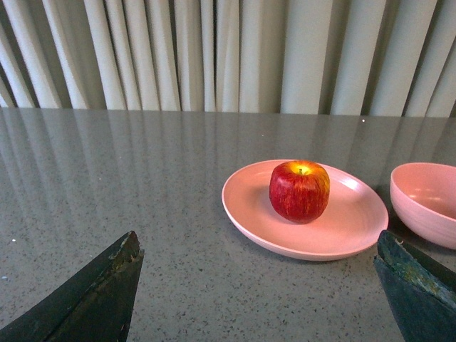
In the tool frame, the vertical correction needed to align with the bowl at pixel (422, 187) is 13.0 centimetres down.
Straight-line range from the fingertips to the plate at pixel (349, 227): 27.0 centimetres.
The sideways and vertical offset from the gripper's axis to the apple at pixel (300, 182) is 6.9 centimetres right and 8.8 centimetres down.
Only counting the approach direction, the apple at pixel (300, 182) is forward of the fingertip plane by 18.1 centimetres.
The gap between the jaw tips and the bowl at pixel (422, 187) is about 36.6 centimetres.
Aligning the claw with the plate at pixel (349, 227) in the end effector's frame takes 13.4 centimetres right and 15.0 centimetres down.
